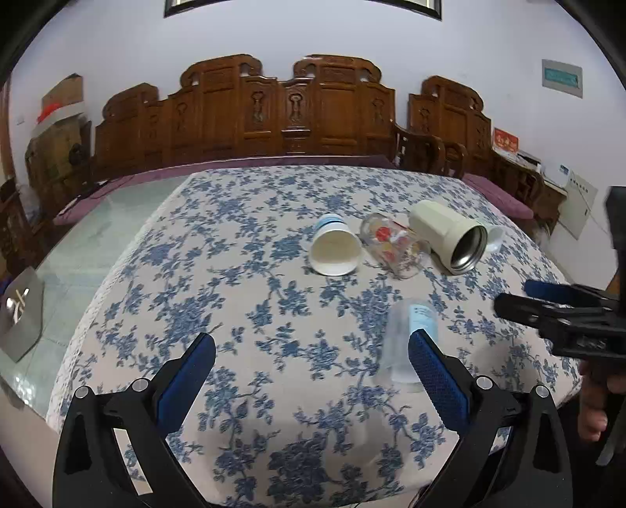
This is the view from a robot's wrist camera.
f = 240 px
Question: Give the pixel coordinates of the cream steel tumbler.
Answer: 450,237

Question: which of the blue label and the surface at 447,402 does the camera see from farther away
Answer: blue label

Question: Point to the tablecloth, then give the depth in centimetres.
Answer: 235,274, 33.0 cm

